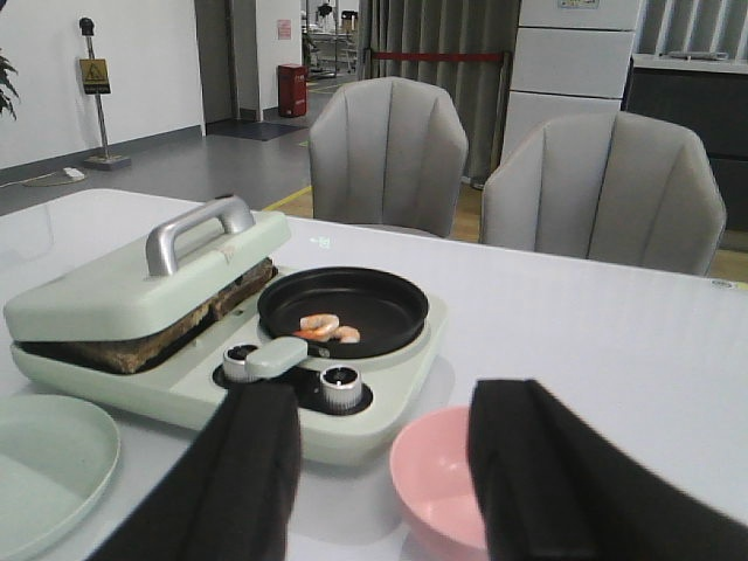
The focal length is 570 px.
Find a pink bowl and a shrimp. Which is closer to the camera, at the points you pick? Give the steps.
Pink bowl: at (429, 470), depth ≈ 42.0 cm
Shrimp: at (318, 327), depth ≈ 52.1 cm
Comparison: 42.0 < 52.1
Closer to the camera: pink bowl
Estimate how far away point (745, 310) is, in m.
0.739
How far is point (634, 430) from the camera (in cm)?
51.2
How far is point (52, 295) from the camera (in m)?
0.483
